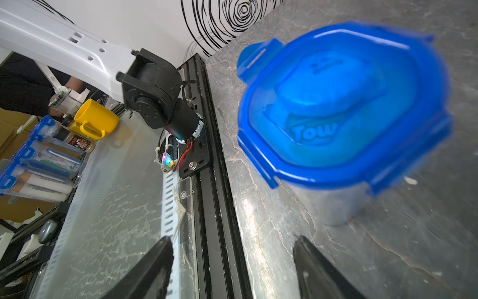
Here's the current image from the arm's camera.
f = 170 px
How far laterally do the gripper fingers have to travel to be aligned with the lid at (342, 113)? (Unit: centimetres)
Maybe 4.6 cm to the right.
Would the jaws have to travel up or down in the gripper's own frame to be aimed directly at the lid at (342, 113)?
Go up.
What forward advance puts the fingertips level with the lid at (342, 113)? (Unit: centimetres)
I'd say 0.9 cm.
